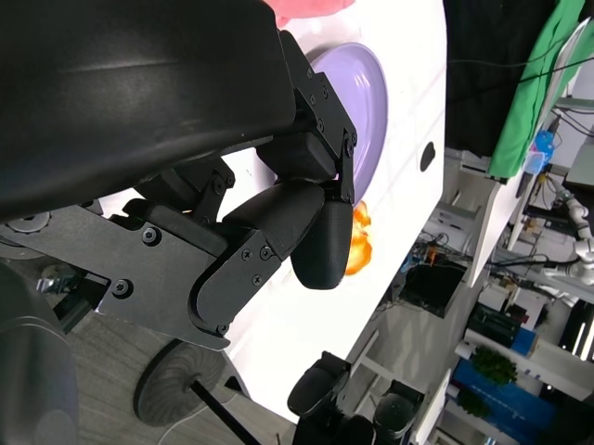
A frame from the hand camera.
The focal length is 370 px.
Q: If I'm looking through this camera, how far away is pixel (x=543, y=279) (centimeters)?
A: 226.9
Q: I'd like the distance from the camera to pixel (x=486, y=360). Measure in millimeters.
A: 4989
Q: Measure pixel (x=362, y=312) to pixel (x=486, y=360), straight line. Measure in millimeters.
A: 5176
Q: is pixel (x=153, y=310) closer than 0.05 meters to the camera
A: no
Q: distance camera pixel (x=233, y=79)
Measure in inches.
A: 3.0
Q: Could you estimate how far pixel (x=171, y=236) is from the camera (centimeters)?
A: 8.8
